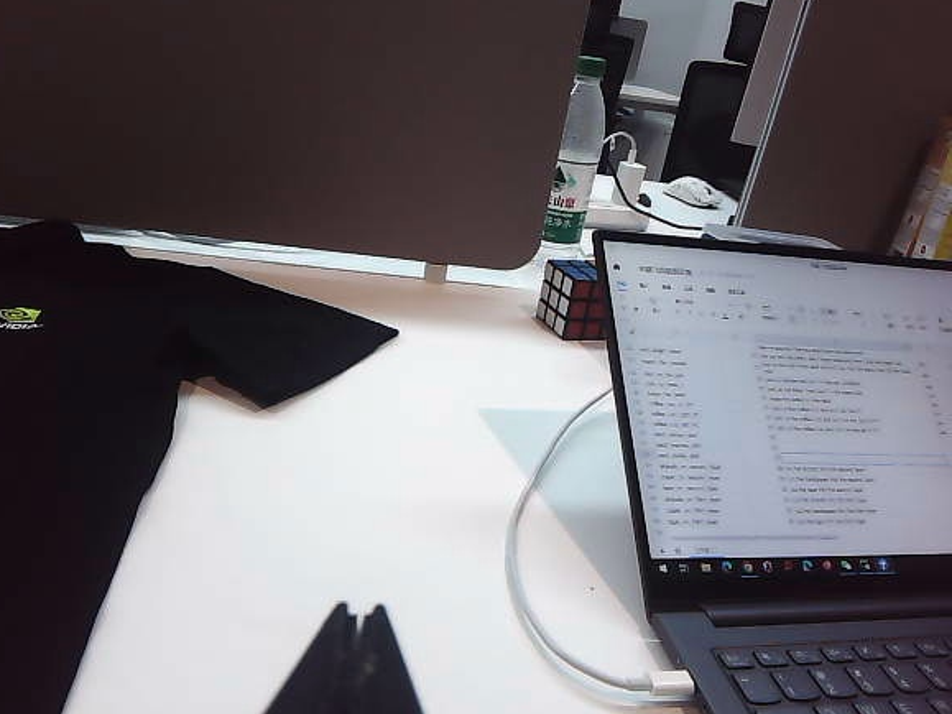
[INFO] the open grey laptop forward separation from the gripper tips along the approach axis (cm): 24.9
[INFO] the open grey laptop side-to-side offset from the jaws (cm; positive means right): 18.8
